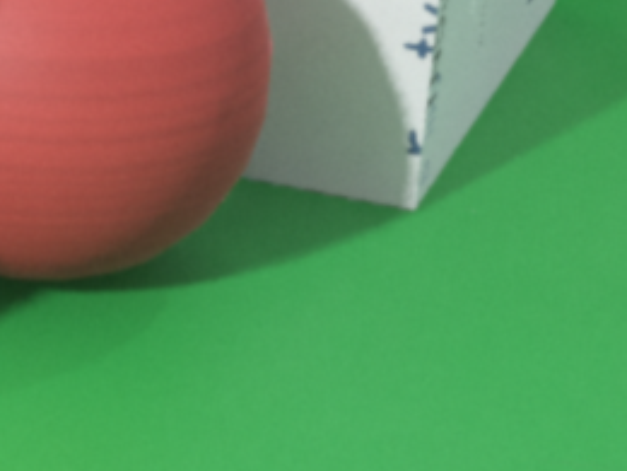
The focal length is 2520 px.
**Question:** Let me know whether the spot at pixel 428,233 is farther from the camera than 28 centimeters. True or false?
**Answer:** true

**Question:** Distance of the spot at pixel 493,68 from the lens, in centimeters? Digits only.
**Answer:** 50.7

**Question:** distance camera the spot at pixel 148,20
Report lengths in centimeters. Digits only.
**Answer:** 38.1

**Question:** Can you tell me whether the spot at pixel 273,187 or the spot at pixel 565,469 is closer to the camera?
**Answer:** spot at pixel 565,469

